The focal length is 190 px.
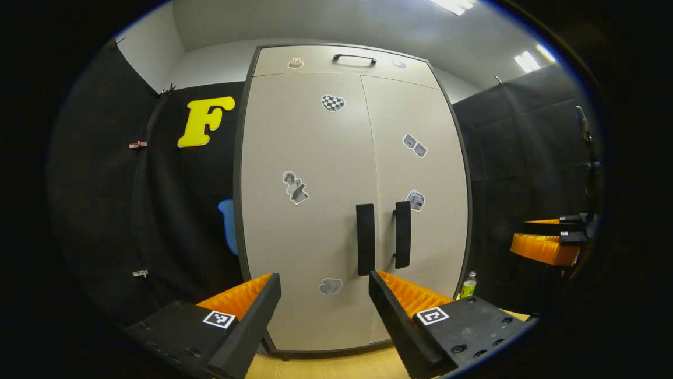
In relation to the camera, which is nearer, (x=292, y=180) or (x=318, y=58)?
(x=292, y=180)

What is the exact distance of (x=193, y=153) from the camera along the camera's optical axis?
0.652m

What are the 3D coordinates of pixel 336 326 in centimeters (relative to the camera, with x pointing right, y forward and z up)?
(0.9, 30.5, -34.3)

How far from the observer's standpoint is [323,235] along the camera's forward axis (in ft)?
1.038

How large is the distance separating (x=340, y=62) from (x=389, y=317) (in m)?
0.553

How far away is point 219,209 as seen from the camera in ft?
2.237

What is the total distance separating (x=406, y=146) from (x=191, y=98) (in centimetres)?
106.5

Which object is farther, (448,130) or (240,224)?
(448,130)

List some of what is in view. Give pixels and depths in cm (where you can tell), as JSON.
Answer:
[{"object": "handle", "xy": [354, 58], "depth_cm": 39.0}, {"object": "beige shoe cabinet", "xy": [310, 208], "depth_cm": 31.7}, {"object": "light wooden floor", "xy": [328, 374]}, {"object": "small green bottle", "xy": [467, 285]}]

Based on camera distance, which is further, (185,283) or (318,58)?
(185,283)

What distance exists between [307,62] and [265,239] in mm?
479

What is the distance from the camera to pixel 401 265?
29.9 cm

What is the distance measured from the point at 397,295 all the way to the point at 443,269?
1.175ft

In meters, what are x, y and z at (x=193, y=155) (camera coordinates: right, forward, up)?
(-0.644, 0.653, 0.177)

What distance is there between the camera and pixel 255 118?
0.318 m

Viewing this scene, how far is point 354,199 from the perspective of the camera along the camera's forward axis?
0.330 m

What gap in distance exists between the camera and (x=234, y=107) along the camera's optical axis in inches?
29.33

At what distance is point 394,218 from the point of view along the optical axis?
33.7 cm
